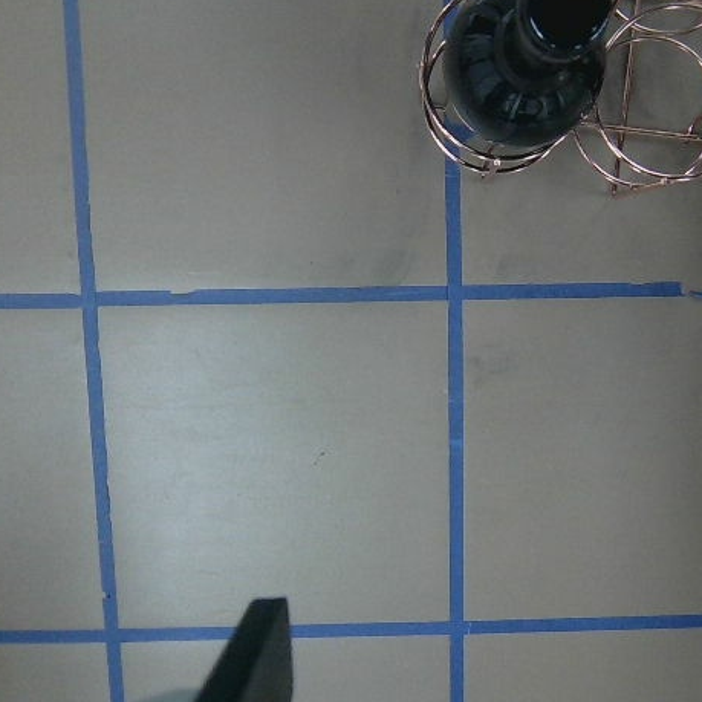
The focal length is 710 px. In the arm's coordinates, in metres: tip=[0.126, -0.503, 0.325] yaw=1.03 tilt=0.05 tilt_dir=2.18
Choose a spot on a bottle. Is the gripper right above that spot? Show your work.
Bottle: pixel (514, 91)
Where the gripper would land: (457, 401)
Error right in the image ~ 0.020 m
Error up in the image ~ 0.155 m
Image right, in the arm's axes = (cos(yaw), sin(yaw)) = (cos(1.03), sin(1.03)) = (0.515, 0.857)
Image up, in the arm's axes = (-sin(yaw), cos(yaw)) = (-0.857, 0.515)
Move = error right * image right + error up * image up = 0.020 * (0.515, 0.857) + 0.155 * (-0.857, 0.515) = (-0.123, 0.097) m
New position = tip + move = (0.126, -0.503) + (-0.123, 0.097) = (0.003, -0.406) m
Length of the move = sqrt((-0.123)**2 + 0.097**2) = 0.157 m
Lined up (within 0.02 m)? 0.157 >= 0.02, so no
